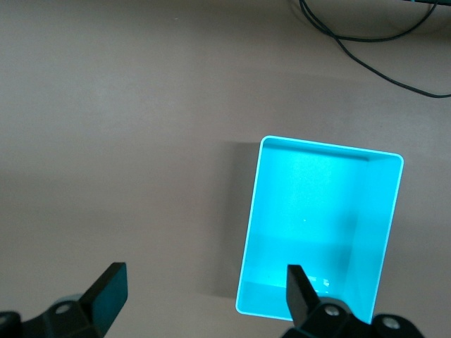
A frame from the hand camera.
### Report the depth value at the turquoise bin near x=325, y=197. Measure in cm.
~54.7 centimeters

### What lateral correction lines the TCP up with the turquoise bin? Measure in cm.
21.1 centimeters right

